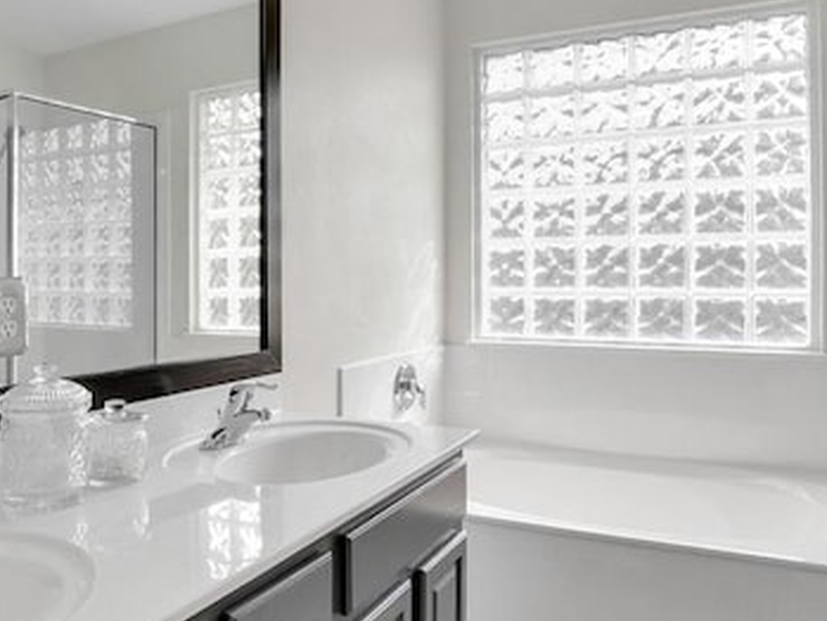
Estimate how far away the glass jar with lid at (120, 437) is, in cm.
129.6
